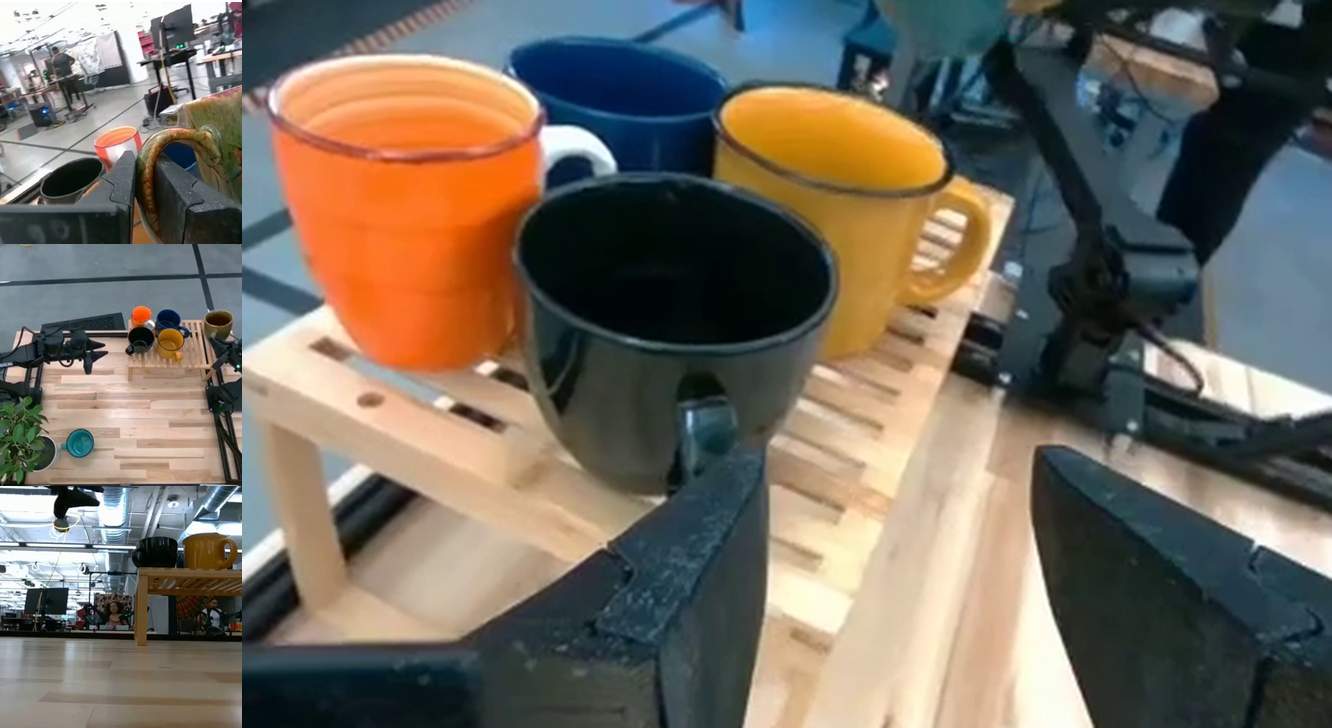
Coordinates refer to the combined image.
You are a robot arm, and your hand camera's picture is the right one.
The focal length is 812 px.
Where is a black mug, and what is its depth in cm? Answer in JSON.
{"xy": [678, 323], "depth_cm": 32.3}
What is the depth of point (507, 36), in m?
3.414
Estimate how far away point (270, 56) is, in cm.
286.0
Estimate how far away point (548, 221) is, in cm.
28.2
